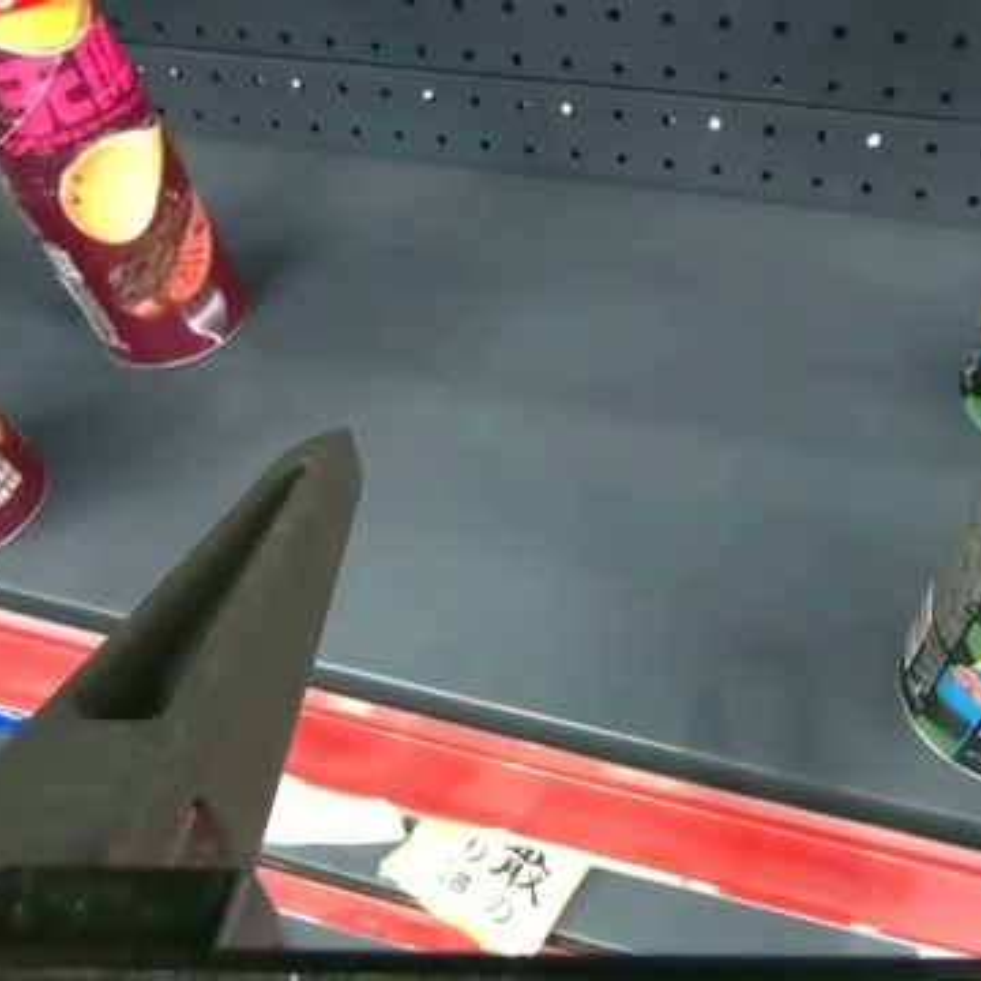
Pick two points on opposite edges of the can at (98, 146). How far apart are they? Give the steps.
Actual size ≈ 5.7 cm
Edge pixels: (14, 200), (155, 112)
Size in the image = √((155 - 14)² + (200 - 112)²) = 166 px
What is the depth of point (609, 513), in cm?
32.3
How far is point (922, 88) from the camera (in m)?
0.384
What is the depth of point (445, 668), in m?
0.286
